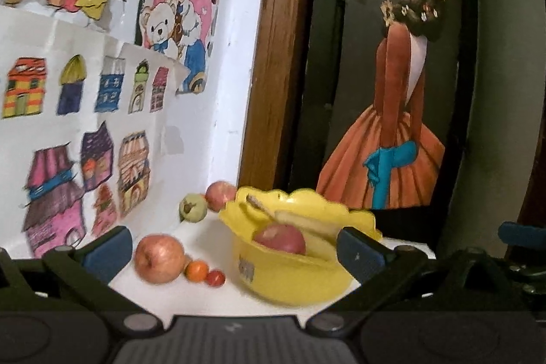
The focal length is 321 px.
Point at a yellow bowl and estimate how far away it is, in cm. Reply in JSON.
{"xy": [317, 284], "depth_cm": 32.8}
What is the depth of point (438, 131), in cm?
104.2
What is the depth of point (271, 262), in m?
0.330
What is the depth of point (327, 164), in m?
0.928
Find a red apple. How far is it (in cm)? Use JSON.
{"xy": [280, 239], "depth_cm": 35.2}
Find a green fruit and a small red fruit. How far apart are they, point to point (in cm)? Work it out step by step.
Green fruit: at (193, 207), depth ≈ 56.4 cm
Small red fruit: at (214, 277), depth ≈ 39.4 cm
Offset across the image ≈ 7.9 cm
Depth offset = 56.4 − 39.4 = 17.0 cm
Total distance = √(offset across the image² + depth offset²) = √(7.9² + 17.0²) = 18.7 cm
